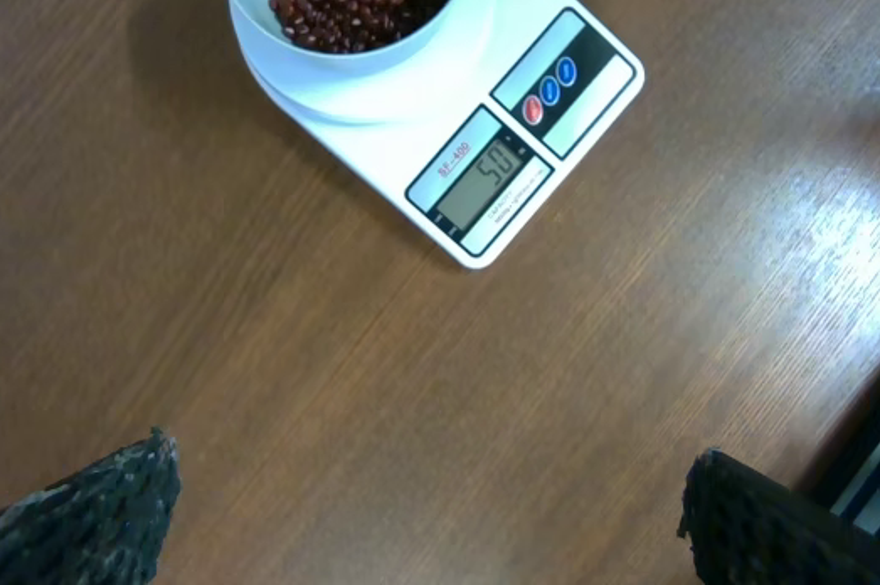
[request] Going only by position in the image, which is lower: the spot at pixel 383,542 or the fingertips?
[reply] In the image, the spot at pixel 383,542 appears lower than the fingertips.
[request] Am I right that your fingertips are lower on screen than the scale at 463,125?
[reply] Yes.
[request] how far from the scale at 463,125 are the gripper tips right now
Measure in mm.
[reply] The scale at 463,125 is 240 millimeters away.
